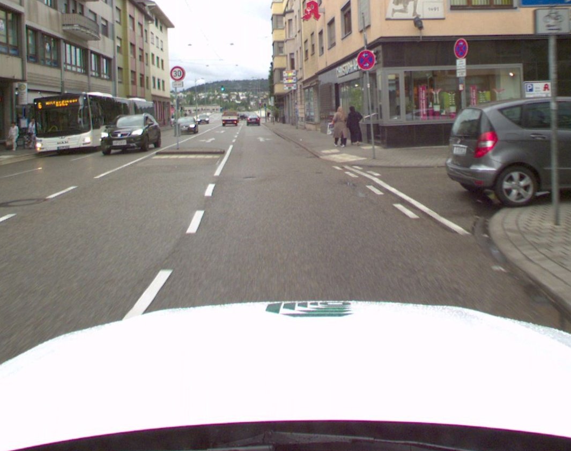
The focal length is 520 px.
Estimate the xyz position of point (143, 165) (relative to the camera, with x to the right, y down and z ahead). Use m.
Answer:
(-4.06, -1.73, 15.05)

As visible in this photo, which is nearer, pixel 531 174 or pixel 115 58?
pixel 531 174

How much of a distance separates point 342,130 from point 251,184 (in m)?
9.90

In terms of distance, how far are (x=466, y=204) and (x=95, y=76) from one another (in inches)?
1566

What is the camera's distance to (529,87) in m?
17.8

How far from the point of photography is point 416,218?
7115mm

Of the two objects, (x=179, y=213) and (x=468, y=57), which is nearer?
(x=179, y=213)

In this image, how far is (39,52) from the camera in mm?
30002

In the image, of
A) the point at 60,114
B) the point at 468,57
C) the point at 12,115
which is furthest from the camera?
the point at 12,115

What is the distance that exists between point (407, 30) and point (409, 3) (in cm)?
93

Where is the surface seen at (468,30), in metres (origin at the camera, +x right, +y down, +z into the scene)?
(6.48, -6.68, 17.10)

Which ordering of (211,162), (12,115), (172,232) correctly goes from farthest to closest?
1. (12,115)
2. (211,162)
3. (172,232)

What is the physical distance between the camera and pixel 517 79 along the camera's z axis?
18025 mm

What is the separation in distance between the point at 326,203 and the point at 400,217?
60.8 inches

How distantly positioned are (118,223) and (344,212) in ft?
10.4

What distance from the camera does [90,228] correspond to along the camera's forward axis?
23.1 feet

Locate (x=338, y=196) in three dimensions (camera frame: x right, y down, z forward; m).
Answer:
(0.92, -0.51, 9.00)

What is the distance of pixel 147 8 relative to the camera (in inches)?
2477

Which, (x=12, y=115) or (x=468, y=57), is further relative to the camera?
(x=12, y=115)

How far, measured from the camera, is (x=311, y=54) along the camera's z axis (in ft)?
117

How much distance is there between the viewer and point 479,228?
21.1 feet

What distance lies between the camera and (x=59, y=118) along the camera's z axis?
24877 millimetres

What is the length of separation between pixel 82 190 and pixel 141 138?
1178 centimetres
